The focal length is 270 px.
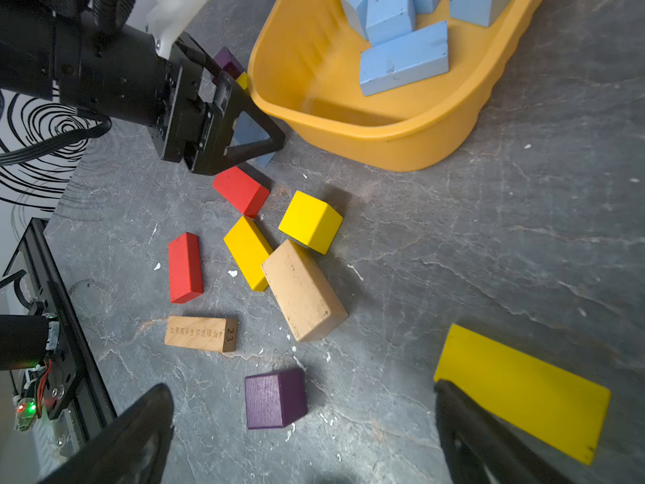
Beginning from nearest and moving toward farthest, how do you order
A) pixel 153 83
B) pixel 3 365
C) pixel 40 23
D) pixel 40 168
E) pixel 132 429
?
1. pixel 132 429
2. pixel 40 23
3. pixel 153 83
4. pixel 3 365
5. pixel 40 168

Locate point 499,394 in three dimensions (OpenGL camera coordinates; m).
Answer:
(0.082, -0.067, -0.134)

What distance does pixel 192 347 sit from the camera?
223mm

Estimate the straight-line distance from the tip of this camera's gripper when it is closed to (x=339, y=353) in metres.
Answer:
0.093

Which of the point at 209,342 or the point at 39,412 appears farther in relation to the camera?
the point at 39,412

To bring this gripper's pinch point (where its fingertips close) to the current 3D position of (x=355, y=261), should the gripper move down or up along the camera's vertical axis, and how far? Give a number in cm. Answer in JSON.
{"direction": "up", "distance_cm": 3.7}

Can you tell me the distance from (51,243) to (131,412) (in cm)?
56.7

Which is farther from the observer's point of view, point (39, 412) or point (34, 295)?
point (34, 295)

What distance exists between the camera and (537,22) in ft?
0.598

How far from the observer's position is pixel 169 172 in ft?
1.072

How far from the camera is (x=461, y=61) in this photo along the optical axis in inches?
7.64

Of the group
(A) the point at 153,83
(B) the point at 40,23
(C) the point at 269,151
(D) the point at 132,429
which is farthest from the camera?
(C) the point at 269,151

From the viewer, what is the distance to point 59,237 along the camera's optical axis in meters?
0.433

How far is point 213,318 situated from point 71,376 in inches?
9.42

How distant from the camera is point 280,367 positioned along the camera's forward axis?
0.201m

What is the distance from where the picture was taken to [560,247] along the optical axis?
0.493ft

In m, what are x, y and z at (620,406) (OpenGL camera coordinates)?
(0.129, -0.067, -0.129)

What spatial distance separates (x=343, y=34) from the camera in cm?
25.1

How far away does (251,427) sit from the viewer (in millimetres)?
166

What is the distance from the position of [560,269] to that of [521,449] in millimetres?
114

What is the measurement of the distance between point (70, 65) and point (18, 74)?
0.025 metres

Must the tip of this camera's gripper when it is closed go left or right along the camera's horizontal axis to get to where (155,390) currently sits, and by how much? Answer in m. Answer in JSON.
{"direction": "left", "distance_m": 0.047}

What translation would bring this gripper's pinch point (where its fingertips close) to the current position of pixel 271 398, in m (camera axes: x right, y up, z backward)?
(-0.025, -0.040, -0.070)

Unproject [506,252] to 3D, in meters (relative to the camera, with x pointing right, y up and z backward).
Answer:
(0.102, -0.005, -0.160)

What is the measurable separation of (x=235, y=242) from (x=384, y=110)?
0.513 ft

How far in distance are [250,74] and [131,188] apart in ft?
0.906

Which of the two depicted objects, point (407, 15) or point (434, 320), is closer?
point (434, 320)
